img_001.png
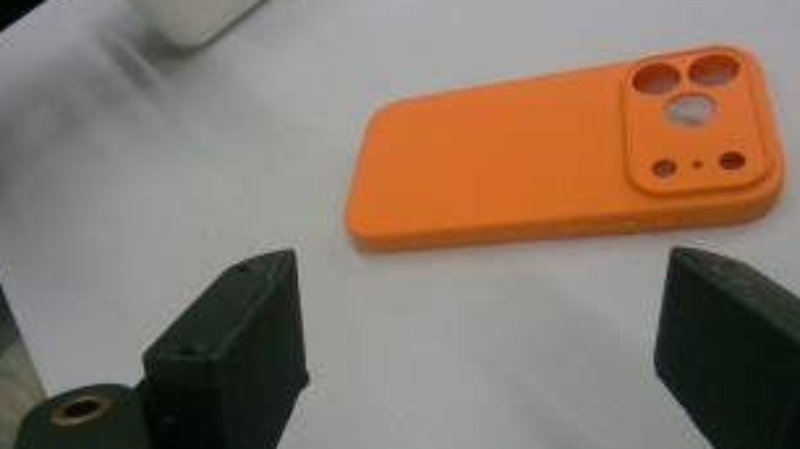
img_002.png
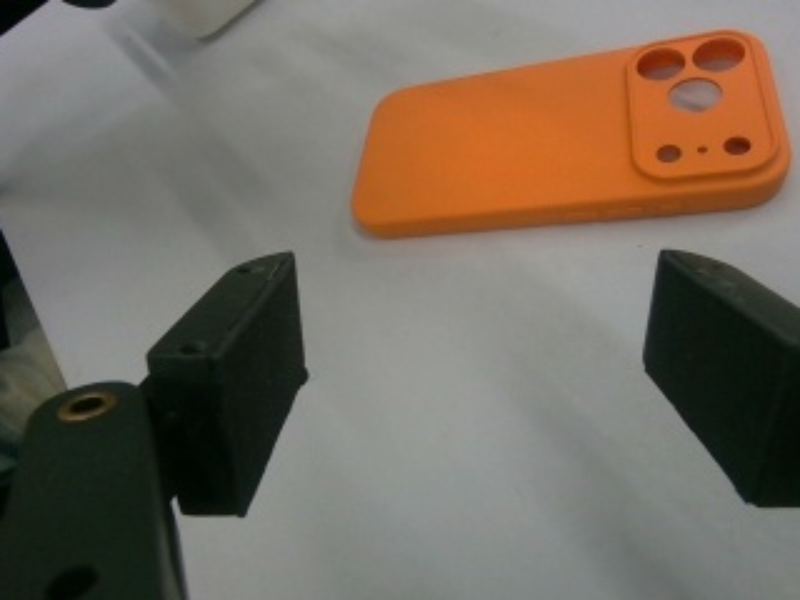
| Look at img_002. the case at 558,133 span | 0.150 m |
